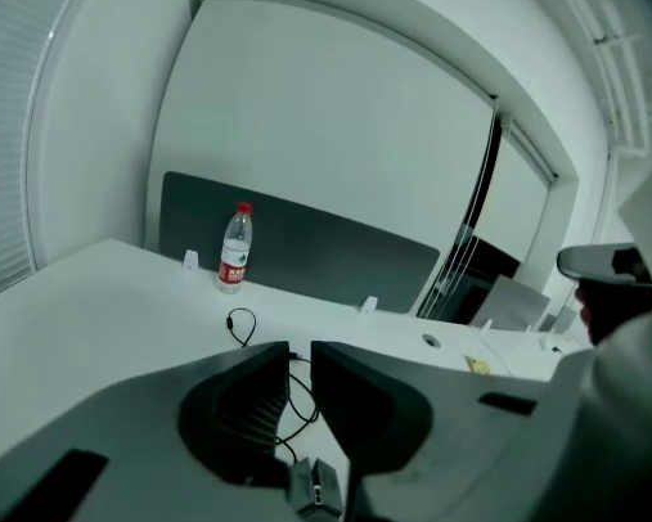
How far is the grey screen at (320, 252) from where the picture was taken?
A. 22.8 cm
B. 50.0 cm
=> B
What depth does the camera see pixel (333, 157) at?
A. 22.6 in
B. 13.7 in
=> A
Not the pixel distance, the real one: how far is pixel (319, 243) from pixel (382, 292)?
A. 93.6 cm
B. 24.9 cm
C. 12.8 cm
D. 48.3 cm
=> B
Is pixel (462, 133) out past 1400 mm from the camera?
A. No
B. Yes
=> A
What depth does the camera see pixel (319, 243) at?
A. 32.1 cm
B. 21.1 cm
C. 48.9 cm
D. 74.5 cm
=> C
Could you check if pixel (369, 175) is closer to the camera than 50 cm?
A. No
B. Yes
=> A
